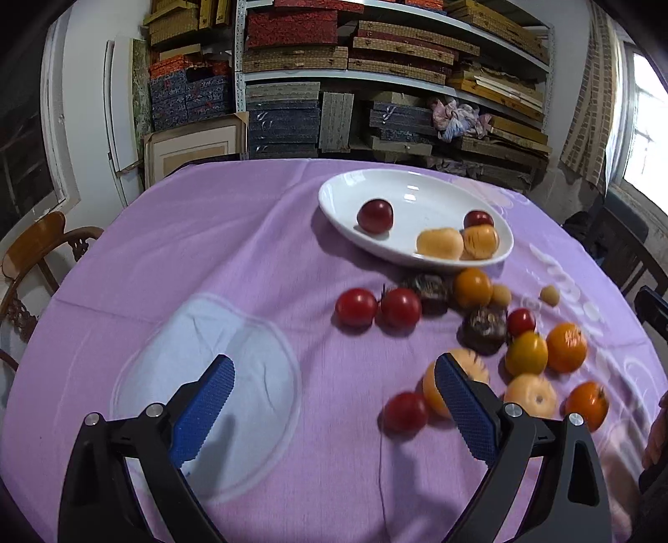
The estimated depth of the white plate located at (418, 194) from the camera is 15.2 inches.
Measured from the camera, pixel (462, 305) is 8.2 inches away.
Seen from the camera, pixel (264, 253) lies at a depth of 10.0 inches.
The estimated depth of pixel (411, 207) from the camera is 14.1 inches.
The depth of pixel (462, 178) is 21.3 inches.
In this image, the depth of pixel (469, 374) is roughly 5.4 inches.
